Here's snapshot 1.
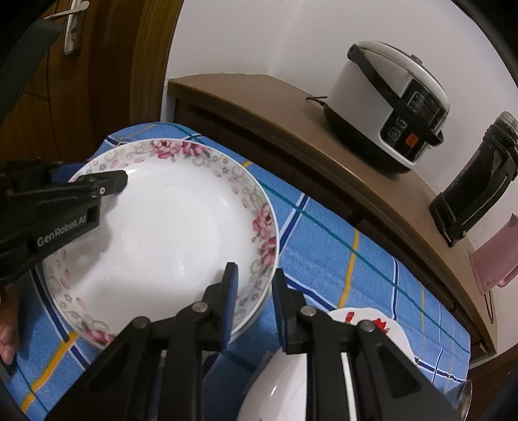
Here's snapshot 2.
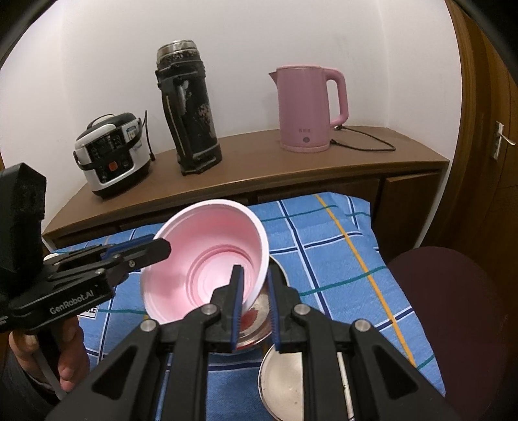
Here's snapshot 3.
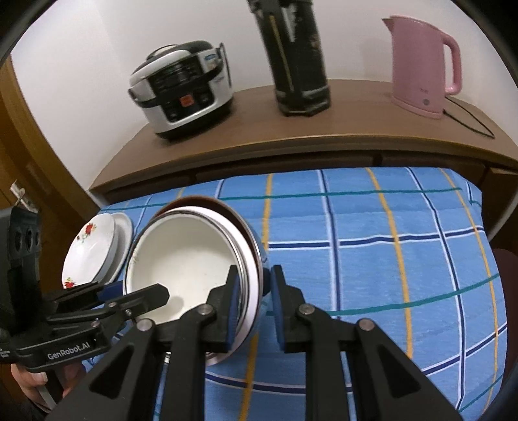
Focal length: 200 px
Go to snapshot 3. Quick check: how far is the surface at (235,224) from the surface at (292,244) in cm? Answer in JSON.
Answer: {"result_cm": 11.3}
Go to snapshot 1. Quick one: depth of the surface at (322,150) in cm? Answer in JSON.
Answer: {"result_cm": 23.3}
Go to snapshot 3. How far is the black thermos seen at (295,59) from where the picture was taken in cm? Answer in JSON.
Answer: {"result_cm": 23.5}
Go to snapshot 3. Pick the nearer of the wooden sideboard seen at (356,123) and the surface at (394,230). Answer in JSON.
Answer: {"result": "surface at (394,230)"}
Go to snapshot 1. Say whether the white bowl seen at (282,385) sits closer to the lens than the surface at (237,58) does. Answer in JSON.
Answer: {"result": true}
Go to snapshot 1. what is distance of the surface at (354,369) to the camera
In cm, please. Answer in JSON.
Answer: {"result_cm": 5.0}
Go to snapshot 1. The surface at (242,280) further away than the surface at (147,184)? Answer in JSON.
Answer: {"result": false}
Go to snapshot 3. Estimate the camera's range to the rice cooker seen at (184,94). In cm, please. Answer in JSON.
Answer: {"result_cm": 30.6}
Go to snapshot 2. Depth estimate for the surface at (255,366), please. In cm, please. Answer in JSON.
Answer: {"result_cm": 17.0}
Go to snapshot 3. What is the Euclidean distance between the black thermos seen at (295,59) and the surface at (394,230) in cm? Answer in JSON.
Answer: {"result_cm": 29.6}
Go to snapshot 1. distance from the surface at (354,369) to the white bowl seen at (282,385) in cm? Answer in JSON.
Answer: {"result_cm": 6.6}
